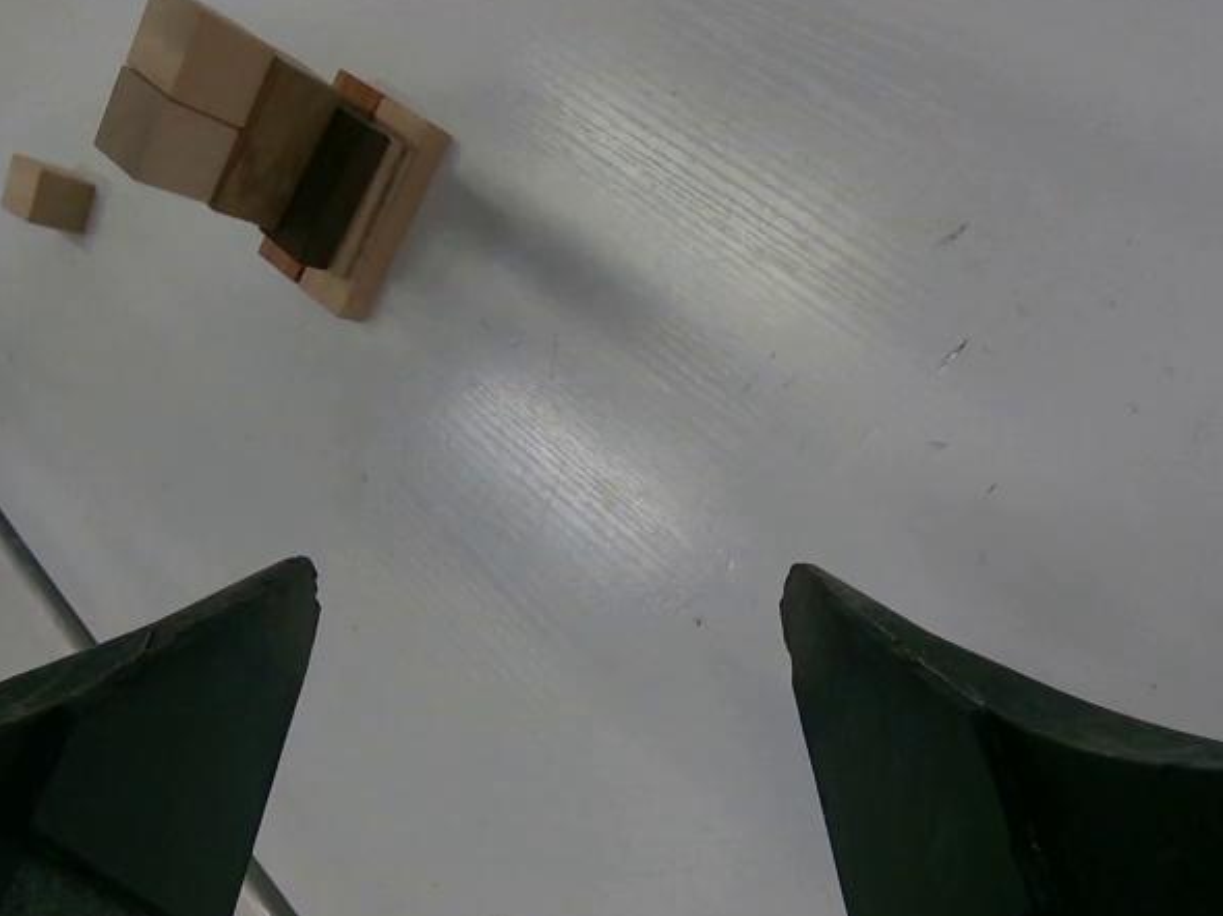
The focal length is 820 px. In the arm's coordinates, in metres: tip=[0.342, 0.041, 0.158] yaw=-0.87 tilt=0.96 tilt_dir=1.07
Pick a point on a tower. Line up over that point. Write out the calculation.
Tower: at (270, 152)
Where the gripper would land: (762, 532)
Offset right in the image ≈ -0.165 m
Offset up in the image ≈ 0.138 m
Image right, in the arm's axes = (cos(yaw), sin(yaw)) = (cos(-0.87), sin(-0.87)) = (0.645, -0.764)
Image up, in the arm's axes = (-sin(yaw), cos(yaw)) = (0.764, 0.645)
Move = offset right × image right + offset up × image up = -0.165 × (0.645, -0.764) + 0.138 × (0.764, 0.645) = (-0.001, 0.215) m
Goal = tip + move = (0.342, 0.041) + (-0.001, 0.215) = (0.341, 0.256) m
Length of the move = √((-0.001)² + 0.215²) = 0.215 m
Already lined up (within 0.02 m)? 0.215 ≥ 0.02, so no
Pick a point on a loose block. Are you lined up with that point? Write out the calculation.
Loose block: at (50, 191)
Where the gripper would land: (762, 532)
Offset right in the image ≈ -0.379 m
Offset up in the image ≈ 0.172 m
Image right, in the arm's axes = (cos(yaw), sin(yaw)) = (cos(-0.87), sin(-0.87)) = (0.645, -0.764)
Image up, in the arm's axes = (-sin(yaw), cos(yaw)) = (0.764, 0.645)
Move = offset right × image right + offset up × image up = -0.379 × (0.645, -0.764) + 0.172 × (0.764, 0.645) = (-0.113, 0.400) m
Goal = tip + move = (0.342, 0.041) + (-0.113, 0.400) = (0.229, 0.441) m
Length of the move = √((-0.113)² + 0.400²) = 0.416 m
Lined up (within 0.02 m)? 0.416 ≥ 0.02, so no
